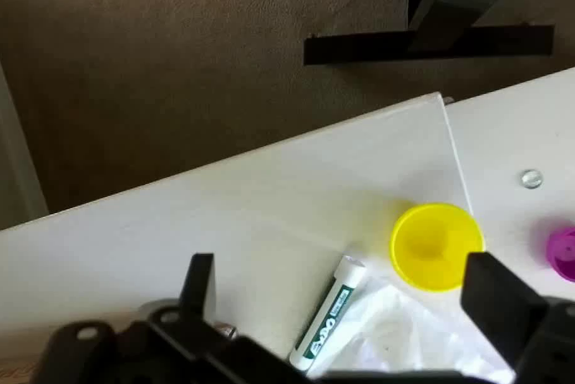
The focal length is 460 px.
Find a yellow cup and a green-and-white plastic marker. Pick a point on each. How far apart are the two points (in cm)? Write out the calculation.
Yellow cup: at (435, 231), depth ≈ 32.8 cm
Green-and-white plastic marker: at (348, 275), depth ≈ 33.2 cm
Gap across the image ≈ 6.9 cm
Depth gap = 33.2 - 32.8 = 0.4 cm
Total distance = √(gap across the image² + depth gap²) = √(6.9² + 0.4²) = 6.9 cm
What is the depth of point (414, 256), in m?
0.324
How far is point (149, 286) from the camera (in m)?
0.381
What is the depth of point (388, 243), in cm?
33.8
